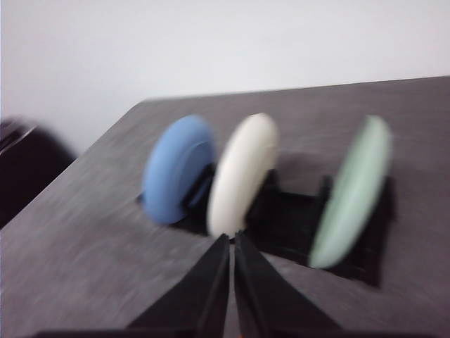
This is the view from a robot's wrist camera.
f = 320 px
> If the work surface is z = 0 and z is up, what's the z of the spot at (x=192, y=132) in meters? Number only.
0.165
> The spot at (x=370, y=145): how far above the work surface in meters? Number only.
0.182
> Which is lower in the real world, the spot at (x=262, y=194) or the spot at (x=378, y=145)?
spot at (x=262, y=194)
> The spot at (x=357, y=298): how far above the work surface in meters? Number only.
0.000
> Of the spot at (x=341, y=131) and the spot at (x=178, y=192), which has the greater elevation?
spot at (x=178, y=192)
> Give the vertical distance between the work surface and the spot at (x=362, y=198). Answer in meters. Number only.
0.158
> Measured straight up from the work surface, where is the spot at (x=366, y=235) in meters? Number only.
0.072
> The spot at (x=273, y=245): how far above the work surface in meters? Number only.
0.020
